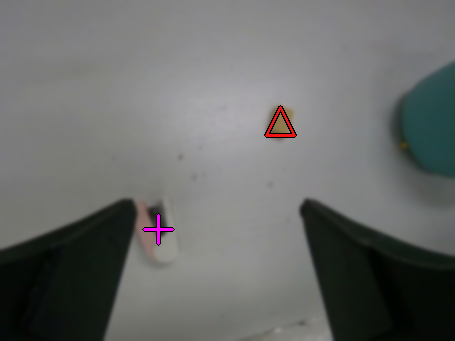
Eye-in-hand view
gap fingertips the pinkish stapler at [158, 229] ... 0.15m.
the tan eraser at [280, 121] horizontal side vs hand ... Right.
